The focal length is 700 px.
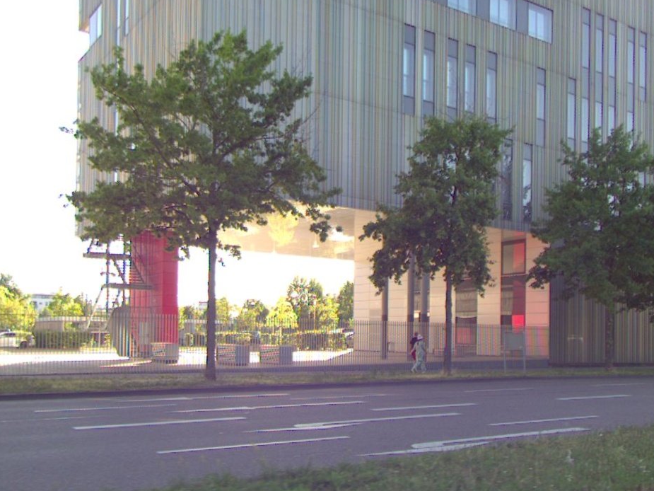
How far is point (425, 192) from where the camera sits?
2426 centimetres

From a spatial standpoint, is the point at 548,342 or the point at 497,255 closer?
the point at 548,342

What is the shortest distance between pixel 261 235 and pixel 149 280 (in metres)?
7.61

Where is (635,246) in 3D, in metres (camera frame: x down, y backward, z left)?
(0.12, -31.52, -13.31)

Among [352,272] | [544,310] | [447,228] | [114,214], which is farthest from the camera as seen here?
[352,272]

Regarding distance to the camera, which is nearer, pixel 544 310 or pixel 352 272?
pixel 544 310

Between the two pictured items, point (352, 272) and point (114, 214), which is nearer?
point (114, 214)

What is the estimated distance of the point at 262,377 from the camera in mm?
20655

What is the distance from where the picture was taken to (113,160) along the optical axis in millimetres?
17568

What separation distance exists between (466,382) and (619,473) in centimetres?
1584

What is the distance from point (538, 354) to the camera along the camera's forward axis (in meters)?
39.8

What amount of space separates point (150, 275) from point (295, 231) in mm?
8917

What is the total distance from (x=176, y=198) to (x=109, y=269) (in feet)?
71.8

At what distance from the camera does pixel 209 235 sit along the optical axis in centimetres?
2070

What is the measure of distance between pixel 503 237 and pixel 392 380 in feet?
75.4

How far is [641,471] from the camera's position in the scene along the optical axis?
20.5 feet

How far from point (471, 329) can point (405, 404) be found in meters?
23.1

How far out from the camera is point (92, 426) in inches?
410

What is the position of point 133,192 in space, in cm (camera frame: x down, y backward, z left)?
(-145, -1969, 551)

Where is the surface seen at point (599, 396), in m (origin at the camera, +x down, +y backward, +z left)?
(3.49, -16.88, -6.49)

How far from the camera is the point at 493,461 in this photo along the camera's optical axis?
6.56m

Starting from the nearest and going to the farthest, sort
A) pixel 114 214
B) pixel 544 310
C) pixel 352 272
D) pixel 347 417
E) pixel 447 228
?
pixel 347 417 → pixel 114 214 → pixel 447 228 → pixel 544 310 → pixel 352 272

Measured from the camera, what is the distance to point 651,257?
112 ft
